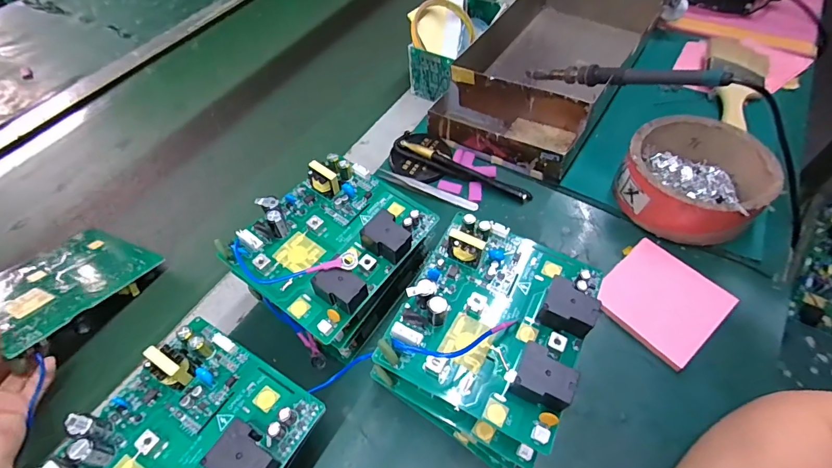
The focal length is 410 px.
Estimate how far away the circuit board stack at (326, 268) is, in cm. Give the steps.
Edge pixels: (255, 199), (390, 308)
Actual span across the view ≈ 14.2 cm
Apparent span = sqrt((390 - 255)^2 + (308 - 199)^2) = 174 px
Depth = focal length * actual span / apparent span = 410 * 14.2 / 174 = 33.5 cm
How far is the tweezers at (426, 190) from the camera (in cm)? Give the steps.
Edge pixels: (377, 171), (478, 208)
Actual span across the view ≈ 11.4 cm
Apparent span = sqrt((478 - 377)^2 + (208 - 171)^2) = 108 px
Depth = focal length * actual span / apparent span = 410 * 11.4 / 108 = 43.3 cm
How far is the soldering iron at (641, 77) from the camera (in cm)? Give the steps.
Edge pixels: (526, 74), (732, 77)
Actual span across the view ≈ 21.6 cm
Apparent span = sqrt((732 - 526)^2 + (77 - 74)^2) = 206 px
Depth = focal length * actual span / apparent span = 410 * 21.6 / 206 = 43.0 cm
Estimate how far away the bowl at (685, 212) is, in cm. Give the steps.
Edge pixels: (614, 181), (784, 181)
Actual span across the view ≈ 16.3 cm
Apparent span = 784 - 614 = 170 px
Depth = focal length * actual span / apparent span = 410 * 16.3 / 170 = 39.3 cm
